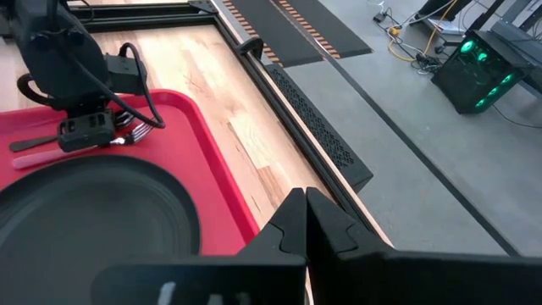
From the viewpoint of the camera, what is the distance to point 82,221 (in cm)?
34.3

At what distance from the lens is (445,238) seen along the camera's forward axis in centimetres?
155.4

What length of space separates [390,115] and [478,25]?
2055mm

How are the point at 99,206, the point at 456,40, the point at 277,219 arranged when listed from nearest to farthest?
the point at 277,219 → the point at 99,206 → the point at 456,40

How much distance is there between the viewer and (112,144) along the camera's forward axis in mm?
426

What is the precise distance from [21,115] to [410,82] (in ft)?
9.123

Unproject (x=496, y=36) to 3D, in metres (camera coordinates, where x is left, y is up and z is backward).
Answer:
(-1.981, 1.068, -2.438)

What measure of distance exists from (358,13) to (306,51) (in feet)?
4.635

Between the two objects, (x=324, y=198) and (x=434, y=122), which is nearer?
(x=324, y=198)

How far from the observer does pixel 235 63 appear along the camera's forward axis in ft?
2.064

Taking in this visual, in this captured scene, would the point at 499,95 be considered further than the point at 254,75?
Yes

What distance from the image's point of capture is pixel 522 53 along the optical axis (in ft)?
7.563

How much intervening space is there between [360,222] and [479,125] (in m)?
2.559

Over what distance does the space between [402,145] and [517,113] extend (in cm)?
160.7

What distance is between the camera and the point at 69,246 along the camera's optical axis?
326 mm

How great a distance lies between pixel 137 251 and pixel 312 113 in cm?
78.0

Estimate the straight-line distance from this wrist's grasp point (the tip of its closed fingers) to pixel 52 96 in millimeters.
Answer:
274

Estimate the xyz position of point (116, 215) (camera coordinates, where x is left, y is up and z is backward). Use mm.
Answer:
(208, -79, -357)

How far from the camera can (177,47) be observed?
61.6 cm

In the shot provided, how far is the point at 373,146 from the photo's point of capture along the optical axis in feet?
6.176

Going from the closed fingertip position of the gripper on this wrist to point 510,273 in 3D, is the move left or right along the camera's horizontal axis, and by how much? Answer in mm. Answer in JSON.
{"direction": "right", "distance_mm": 19}

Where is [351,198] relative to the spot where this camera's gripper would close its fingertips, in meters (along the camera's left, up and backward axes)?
(-0.118, -0.054, -0.352)

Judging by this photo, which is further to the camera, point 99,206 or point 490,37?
point 490,37

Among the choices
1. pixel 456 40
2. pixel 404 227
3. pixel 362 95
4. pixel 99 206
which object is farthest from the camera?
pixel 456 40

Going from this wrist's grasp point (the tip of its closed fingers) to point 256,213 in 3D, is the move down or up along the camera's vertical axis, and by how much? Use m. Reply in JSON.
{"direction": "down", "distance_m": 0.070}

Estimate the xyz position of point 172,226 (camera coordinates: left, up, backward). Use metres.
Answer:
(0.136, -0.095, -0.363)

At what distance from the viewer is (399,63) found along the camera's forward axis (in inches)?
107.97
